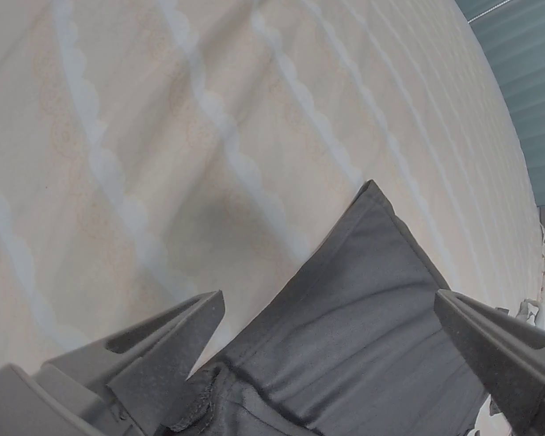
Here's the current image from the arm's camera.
The estimated depth of the spot at x=442, y=375 from the camera is 23.5cm.
The estimated depth of the spot at x=244, y=306 from the camera is 15.0cm.
The estimated depth of the spot at x=249, y=159 from the camera is 15.5cm.
The estimated depth of the spot at x=412, y=303 from the camera is 20.7cm.
The estimated depth of the spot at x=174, y=165 from the camera is 13.5cm.
The estimated depth of the spot at x=431, y=74 from the camera is 27.1cm.
The estimated depth of the spot at x=498, y=169 from the camera is 38.9cm.
Going straight from the spot at x=442, y=375 to the spot at x=498, y=169 covers 50.7cm.
